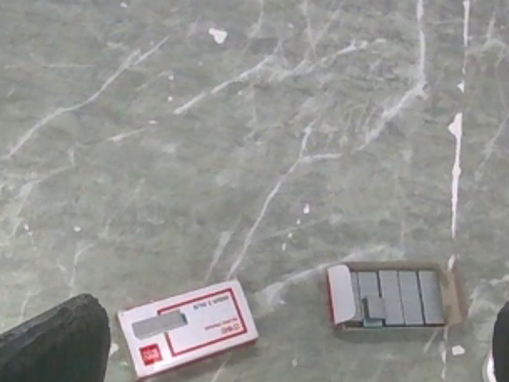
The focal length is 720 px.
From this vantage point, how far off is the red-and-white box in cm? A rough figure will do. Answer in a sentence.
Answer:
Measured from the camera, the red-and-white box is 39 cm away.
How wide is the red-and-white box, for grasping purposes in cm? A rough figure will do. Answer in a sentence.
Answer:
To fit around the red-and-white box, the fingers should spread 4 cm.
The red-and-white box: how long in cm? A rough figure will do. Answer in a sentence.
Answer:
From one end to the other, the red-and-white box is roughly 7 cm.
